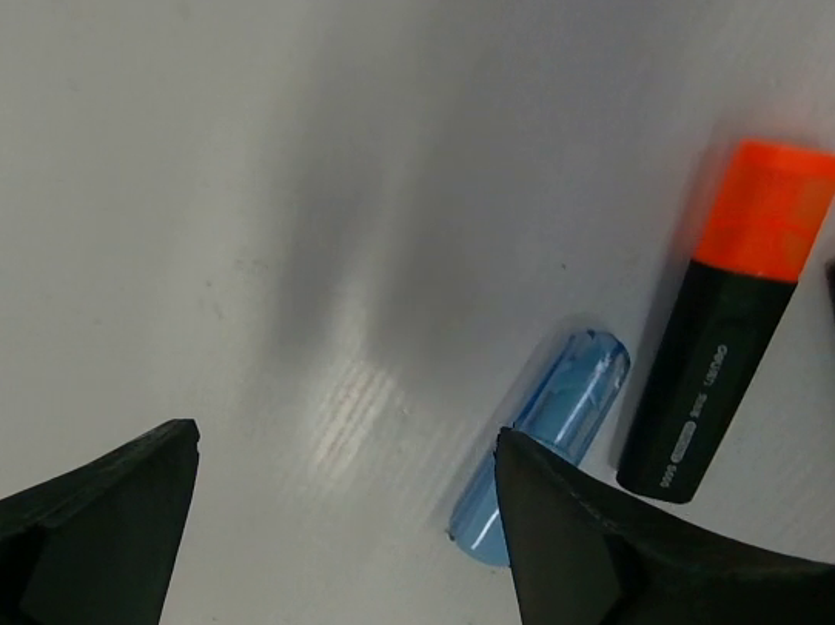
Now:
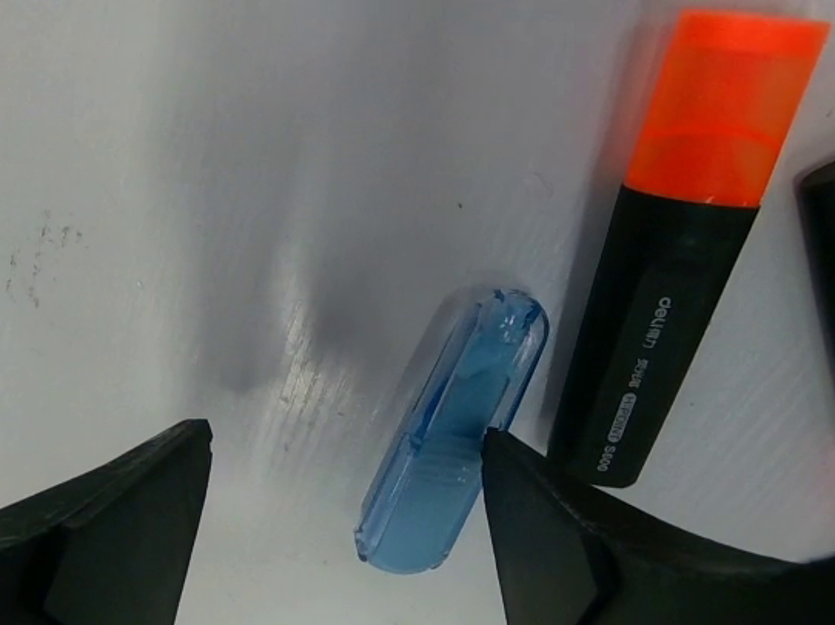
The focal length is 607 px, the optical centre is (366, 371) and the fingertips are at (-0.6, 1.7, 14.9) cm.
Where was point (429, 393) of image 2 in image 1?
[523, 405]
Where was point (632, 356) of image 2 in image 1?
[694, 391]
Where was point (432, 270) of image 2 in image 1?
[537, 312]
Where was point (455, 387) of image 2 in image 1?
[547, 401]
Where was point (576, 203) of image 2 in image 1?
[655, 271]
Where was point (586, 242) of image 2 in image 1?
[660, 300]
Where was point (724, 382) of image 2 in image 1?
[768, 424]
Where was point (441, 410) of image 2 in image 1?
[532, 419]
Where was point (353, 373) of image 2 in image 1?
[464, 390]
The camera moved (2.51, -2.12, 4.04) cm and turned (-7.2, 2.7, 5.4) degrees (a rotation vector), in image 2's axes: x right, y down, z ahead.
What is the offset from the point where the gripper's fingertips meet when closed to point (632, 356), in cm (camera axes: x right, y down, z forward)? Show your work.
Same point in image 1: (694, 391)
Lens distortion: small
With the camera's turn undone = (694, 391) rotated by (7.2, -2.7, -5.4) degrees = (657, 286)
Parallax in y = 286 - 356 = -70 px
Pixels from centre = 286 - 371 = -85 px
Depth = (focal length · move down - pixels from centre · move ahead) / parallax = (607 · (-2.12) - (-85) · 4.04) / (-70) = (-1286.84 - (-343.4)) / (-70) = -943.44 / (-70) = 13.5 cm
Right of the camera = (x - centre x) · depth / focal length = (632 - 366) · 13.5 / 607 = 5.9 cm
Down from the camera = (y - centre y) · depth / focal length = (356 - 371) · 13.5 / 607 = -0.3 cm
Offset = (right, down, depth) - fingertips = (5.9, -0.3, 13.5) - (-0.6, 1.7, 14.9) = (6.5, -2.0, -1.4) cm
Would the fingertips close on that exact spot? no
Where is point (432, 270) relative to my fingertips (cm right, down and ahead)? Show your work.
Same point in image 1: (537, 312)
Lens distortion: small
With the camera's turn undone = (537, 312) rotated by (7.2, -2.7, -5.4) degrees = (500, 220)
Parallax in x = 500 - 432 = 68 px
Pixels from centre = 500 - 366 = 134 px
Depth = (focal length · move right - pixels from centre · move ahead) / parallax = (607 · 2.51 - 134 · 4.04) / 68 = (1523.57 - 541.36) / 68 = 982.21 / 68 = 14.4 cm
Right of the camera = (x - centre x) · depth / focal length = (432 - 366) · 14.4 / 607 = 1.6 cm
Down from the camera = (y - centre y) · depth / focal length = (270 - 371) · 14.4 / 607 = -2.4 cm
Offset = (right, down, depth) - fingertips = (1.6, -2.4, 14.4) - (-0.6, 1.7, 14.9) = (2.2, -4.1, -0.5) cm
Would the fingertips close on that exact spot? no
